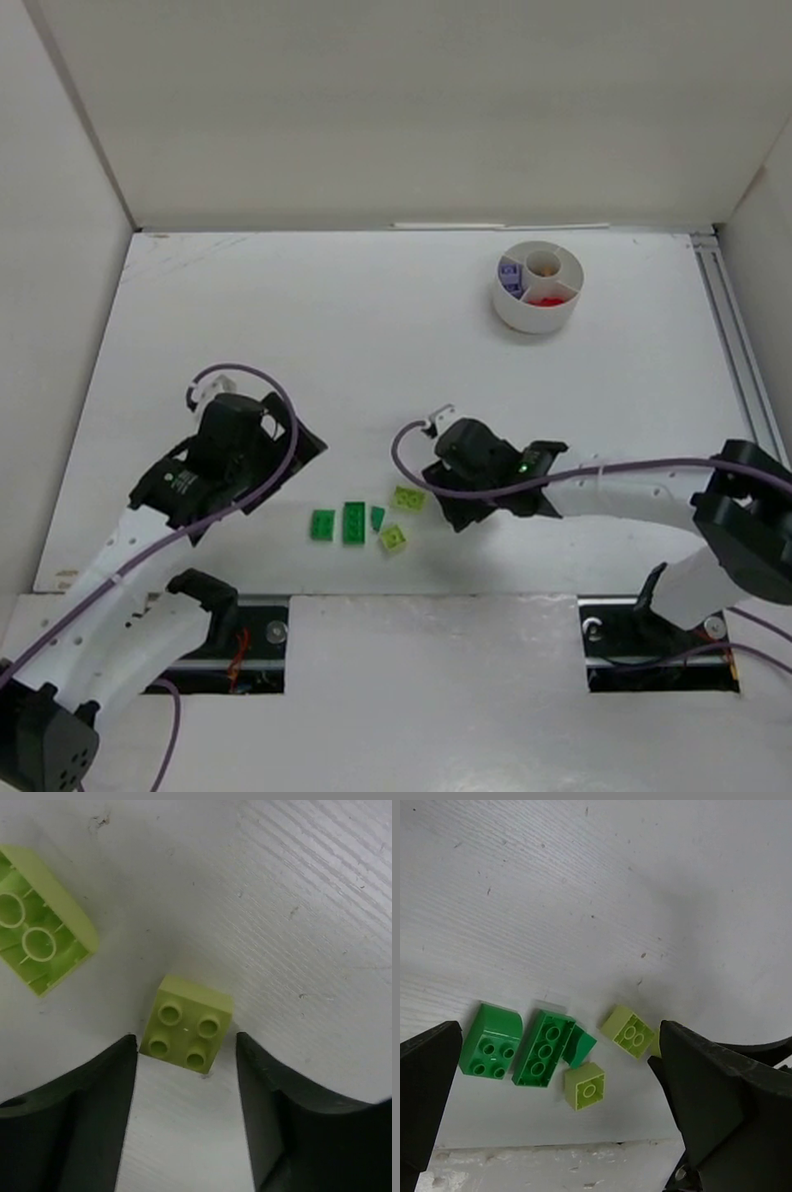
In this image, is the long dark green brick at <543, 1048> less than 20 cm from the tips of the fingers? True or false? true
